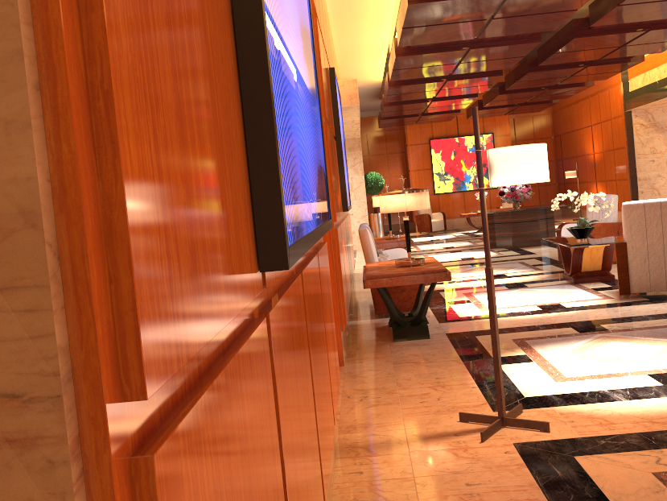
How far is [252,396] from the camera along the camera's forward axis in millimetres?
1170

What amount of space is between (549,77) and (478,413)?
38.2 ft

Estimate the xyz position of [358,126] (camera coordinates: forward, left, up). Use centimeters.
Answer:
(1483, -52, 258)

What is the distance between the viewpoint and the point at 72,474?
59 centimetres

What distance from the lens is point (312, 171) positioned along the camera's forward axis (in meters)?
2.38

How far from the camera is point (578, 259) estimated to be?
8.37 m

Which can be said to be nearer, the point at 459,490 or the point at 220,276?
the point at 220,276

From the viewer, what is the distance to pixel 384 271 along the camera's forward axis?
20.2 ft

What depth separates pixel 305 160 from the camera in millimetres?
2109

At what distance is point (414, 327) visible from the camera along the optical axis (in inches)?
245

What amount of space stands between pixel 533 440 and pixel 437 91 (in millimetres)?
12116

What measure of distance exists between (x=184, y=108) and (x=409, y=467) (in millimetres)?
2741

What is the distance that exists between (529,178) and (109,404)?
10.3 feet

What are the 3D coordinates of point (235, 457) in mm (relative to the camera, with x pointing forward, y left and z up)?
(997, 136, -286)

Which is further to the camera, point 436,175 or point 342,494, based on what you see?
point 436,175

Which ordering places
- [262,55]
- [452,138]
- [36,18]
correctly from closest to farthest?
[36,18]
[262,55]
[452,138]

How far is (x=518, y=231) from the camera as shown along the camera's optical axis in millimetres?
13657

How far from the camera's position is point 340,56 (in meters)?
14.5

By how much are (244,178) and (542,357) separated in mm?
4234

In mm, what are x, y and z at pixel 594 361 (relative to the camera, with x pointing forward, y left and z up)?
(4837, -1766, -748)

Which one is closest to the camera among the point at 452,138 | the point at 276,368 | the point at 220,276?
the point at 220,276

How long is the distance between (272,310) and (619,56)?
41.3ft
